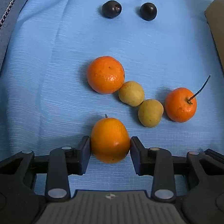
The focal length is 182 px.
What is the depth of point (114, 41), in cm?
22.6
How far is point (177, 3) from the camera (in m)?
0.300
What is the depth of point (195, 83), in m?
0.239
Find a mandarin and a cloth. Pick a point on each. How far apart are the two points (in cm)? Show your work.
Mandarin: pixel (110, 140), depth ≈ 13.7 cm
Cloth: pixel (58, 36), depth ≈ 20.7 cm
Difference across the image ≈ 12.4 cm
Depth difference = 20.7 − 13.7 = 7.0 cm
Straight-line distance = √(difference across the image² + depth difference²) = √(12.4² + 7.0²) = 14.2 cm
